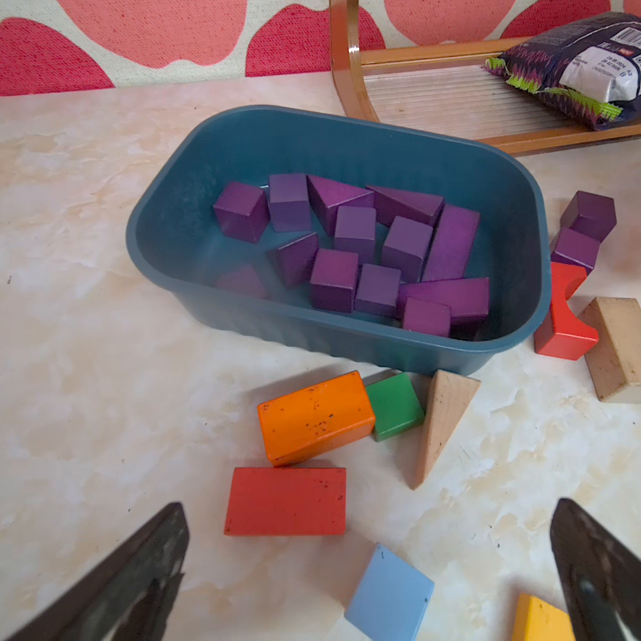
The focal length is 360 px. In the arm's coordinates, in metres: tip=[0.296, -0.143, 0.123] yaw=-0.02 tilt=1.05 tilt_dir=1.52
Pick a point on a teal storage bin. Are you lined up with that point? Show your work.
Teal storage bin: at (169, 182)
Spot straight below the gripper: (355, 540)
Offset right in the picture: about -0.125 m
Offset up in the picture: about 0.183 m
Picture right, in the arm's axes = (cos(yaw), sin(yaw)) = (cos(-0.02), sin(-0.02)) = (1.000, -0.020)
Picture up, in the arm's axes = (-sin(yaw), cos(yaw)) = (0.020, 1.000)
Move = offset right * picture right + offset up * picture up = -0.125 * (1.000, -0.020) + 0.183 * (0.020, 1.000) = (-0.121, 0.185) m
Goal = tip + move = (0.296, -0.143) + (-0.121, 0.185) = (0.175, 0.042) m
Length of the move = sqrt((-0.121)^2 + 0.185^2) = 0.221 m
Lined up (within 0.02 m)? 0.221 >= 0.02, so no
